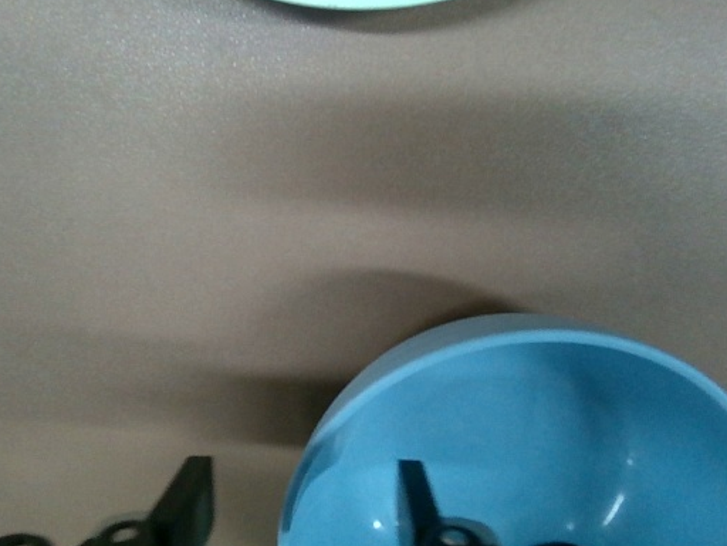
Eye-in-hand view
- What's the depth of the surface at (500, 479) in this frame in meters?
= 0.198
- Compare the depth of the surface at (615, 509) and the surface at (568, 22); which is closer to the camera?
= surface at (568, 22)
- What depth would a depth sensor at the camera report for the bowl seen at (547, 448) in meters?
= 0.195
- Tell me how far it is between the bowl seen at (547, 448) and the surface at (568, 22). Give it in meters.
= 0.138
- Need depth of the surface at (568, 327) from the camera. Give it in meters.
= 0.140
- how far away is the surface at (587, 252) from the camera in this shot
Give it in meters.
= 0.181
